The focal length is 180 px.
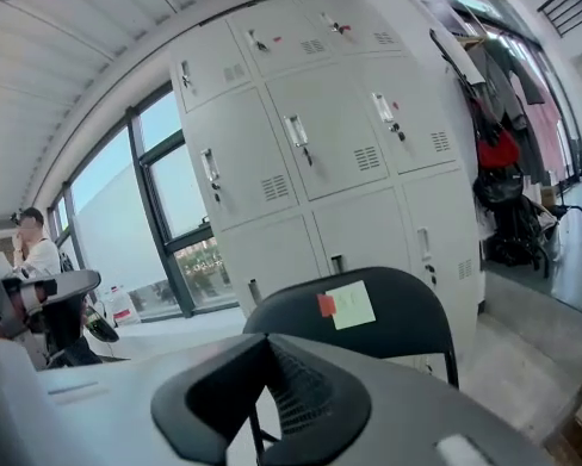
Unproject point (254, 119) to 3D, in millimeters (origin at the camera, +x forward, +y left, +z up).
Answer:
(507, 105, 354)

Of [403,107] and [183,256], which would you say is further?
[183,256]

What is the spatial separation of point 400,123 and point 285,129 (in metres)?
0.36

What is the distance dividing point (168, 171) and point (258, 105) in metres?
1.23

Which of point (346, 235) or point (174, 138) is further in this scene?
point (174, 138)

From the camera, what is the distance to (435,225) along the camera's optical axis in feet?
1.67

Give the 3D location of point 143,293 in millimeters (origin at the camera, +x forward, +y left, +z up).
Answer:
(1427, 1503, -614)

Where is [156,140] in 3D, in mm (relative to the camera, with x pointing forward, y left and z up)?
(1303, 1203, 889)

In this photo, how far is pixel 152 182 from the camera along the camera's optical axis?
1307 millimetres

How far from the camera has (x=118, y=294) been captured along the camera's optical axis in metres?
1.30

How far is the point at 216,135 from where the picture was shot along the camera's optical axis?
20.26 inches

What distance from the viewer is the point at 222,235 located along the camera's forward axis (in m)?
0.54

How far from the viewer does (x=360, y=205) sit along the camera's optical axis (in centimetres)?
51.6

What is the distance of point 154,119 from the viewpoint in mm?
1291

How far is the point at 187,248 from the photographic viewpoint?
1.37 metres

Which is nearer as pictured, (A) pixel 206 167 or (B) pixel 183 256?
(A) pixel 206 167

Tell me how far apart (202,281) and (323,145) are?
1.42m

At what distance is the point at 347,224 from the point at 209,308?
1391 millimetres

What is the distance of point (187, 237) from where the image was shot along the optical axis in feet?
4.37

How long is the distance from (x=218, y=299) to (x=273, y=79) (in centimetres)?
153.7

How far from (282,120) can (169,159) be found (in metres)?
1.29
